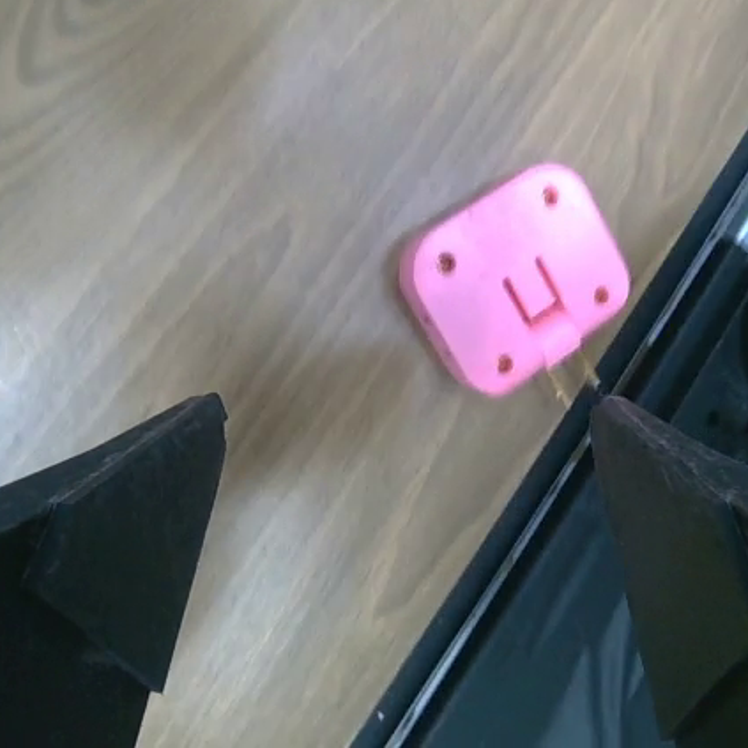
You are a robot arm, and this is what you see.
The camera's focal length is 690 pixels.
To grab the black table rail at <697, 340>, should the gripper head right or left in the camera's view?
Right.
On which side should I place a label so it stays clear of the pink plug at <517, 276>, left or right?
Left.
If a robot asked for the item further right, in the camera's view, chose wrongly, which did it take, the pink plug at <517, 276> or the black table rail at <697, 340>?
The pink plug.
